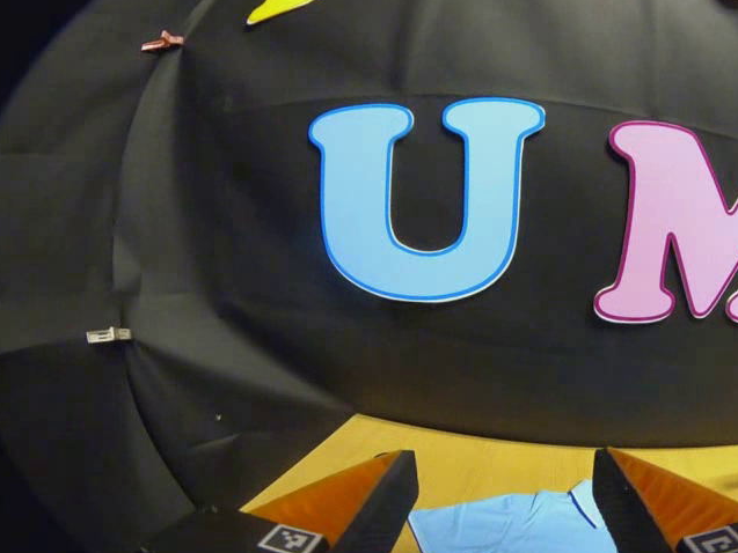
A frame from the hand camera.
Estimate the true distance between the spot at column 373, row 59 and the spot at column 452, row 520. A rough figure will do.
78 centimeters.
Distance from camera to the spot at column 452, row 520: does it exceed 80 centimeters?
Nope.
distance from the spot at column 622, row 182 to the spot at column 590, row 244? A rough figure will do.
11 centimeters.
So how far away from us is the spot at column 549, row 94 in this picture? A rough figure will do.
40 centimeters.
which one is more distant the spot at column 622, row 182 or the spot at column 553, row 473
The spot at column 553, row 473.
